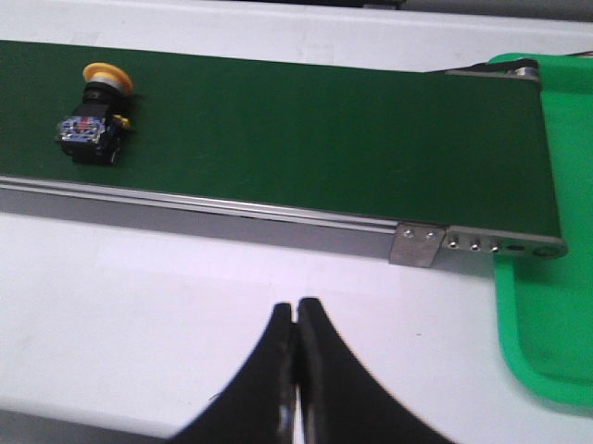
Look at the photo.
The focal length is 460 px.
What's the camera depth reading for the green tray near (546, 306)? (in meters)
about 0.354 m

What's the camera depth reading for point (153, 315)? (in meters)
about 0.367 m

What's the camera depth reading for point (161, 57)? (in meters)
about 0.415 m

What's the camera depth reading for point (144, 18)? (in meters)
about 0.557 m

What's the camera depth reading for point (251, 277)? (in meters)
about 0.380 m

What's the camera depth reading for point (213, 142)? (in meters)
about 0.365 m

Compute the depth of point (508, 148) in camera coordinates. (in meters)
about 0.349 m

Checking: how far is point (283, 79) from my camera right now? (in meters)
about 0.396 m

